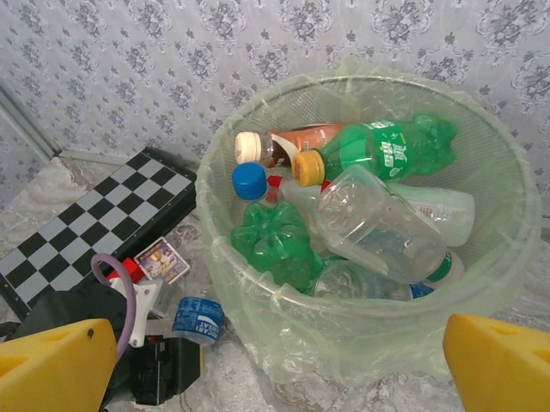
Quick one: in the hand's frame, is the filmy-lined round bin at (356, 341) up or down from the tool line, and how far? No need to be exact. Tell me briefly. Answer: Move 86 mm down.
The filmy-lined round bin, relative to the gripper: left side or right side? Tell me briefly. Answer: right
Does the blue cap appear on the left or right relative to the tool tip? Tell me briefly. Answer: The blue cap? left.
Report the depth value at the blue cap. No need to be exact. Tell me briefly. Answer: That's 294 mm.
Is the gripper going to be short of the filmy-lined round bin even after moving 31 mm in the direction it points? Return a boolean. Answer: true
